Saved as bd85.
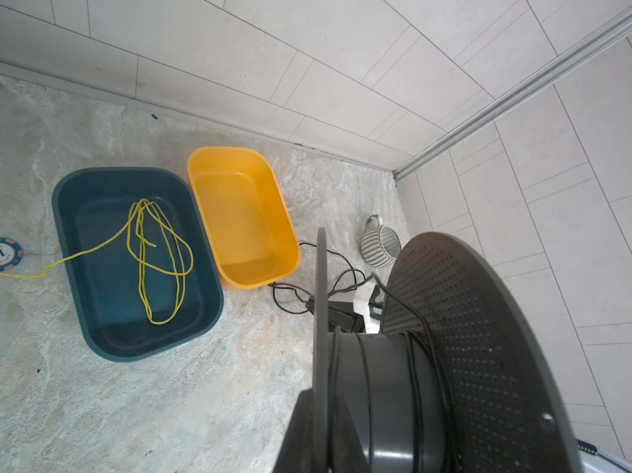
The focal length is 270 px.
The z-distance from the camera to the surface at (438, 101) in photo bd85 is 704 mm.
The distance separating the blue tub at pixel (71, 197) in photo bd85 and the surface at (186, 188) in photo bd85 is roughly 137 mm.
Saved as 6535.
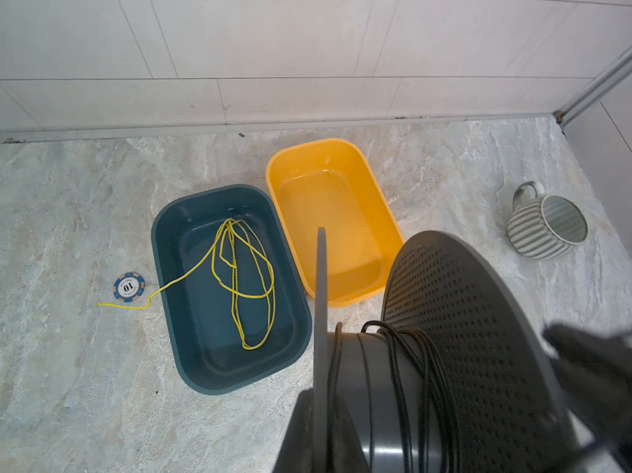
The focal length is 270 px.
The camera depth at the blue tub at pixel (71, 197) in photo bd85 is 351 mm.
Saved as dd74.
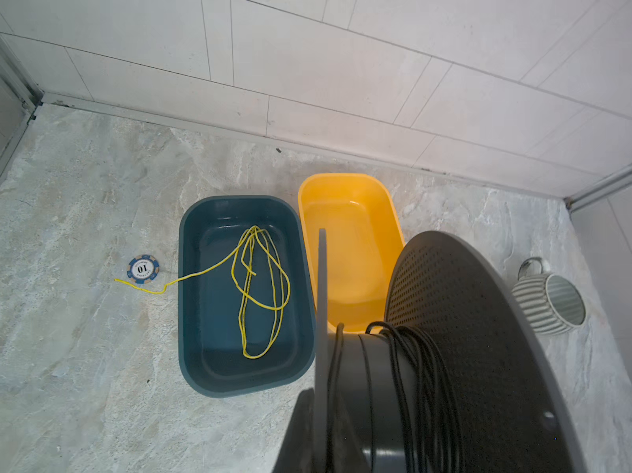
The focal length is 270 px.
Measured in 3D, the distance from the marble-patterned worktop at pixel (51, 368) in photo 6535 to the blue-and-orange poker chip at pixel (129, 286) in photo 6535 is 124 mm.
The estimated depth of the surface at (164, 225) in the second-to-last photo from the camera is 360 mm.
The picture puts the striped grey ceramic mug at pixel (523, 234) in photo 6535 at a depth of 450 mm.
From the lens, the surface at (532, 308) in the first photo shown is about 682 mm away.
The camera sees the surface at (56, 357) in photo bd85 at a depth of 317 mm.
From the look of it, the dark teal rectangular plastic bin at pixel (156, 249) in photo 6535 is 335 mm from the camera.
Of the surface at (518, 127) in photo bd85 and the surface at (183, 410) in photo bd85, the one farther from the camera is the surface at (518, 127) in photo bd85.
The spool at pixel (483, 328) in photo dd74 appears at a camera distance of 97 mm.
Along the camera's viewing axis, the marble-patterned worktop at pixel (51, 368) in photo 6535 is 327 mm out.
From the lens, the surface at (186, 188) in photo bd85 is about 420 mm away.
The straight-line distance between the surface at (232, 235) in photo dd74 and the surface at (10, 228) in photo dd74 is 291 mm.
